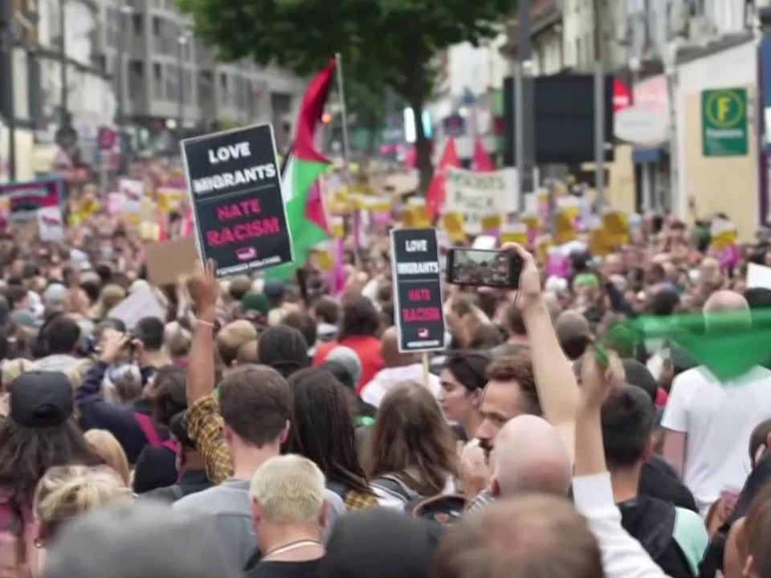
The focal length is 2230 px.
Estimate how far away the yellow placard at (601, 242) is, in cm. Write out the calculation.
Edge pixels: (600, 225), (600, 255)
Real size ≈ 34.2 cm
Size in the image = 255 - 225 = 30 px
Depth = focal length × real size / size in the image = 2230 × 34.2 / 30 = 2542.2 cm
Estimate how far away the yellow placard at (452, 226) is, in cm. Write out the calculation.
Edge pixels: (454, 211), (454, 240)
Real size ≈ 34.9 cm
Size in the image = 240 - 211 = 29 px
Depth = focal length × real size / size in the image = 2230 × 34.9 / 29 = 2683.7 cm
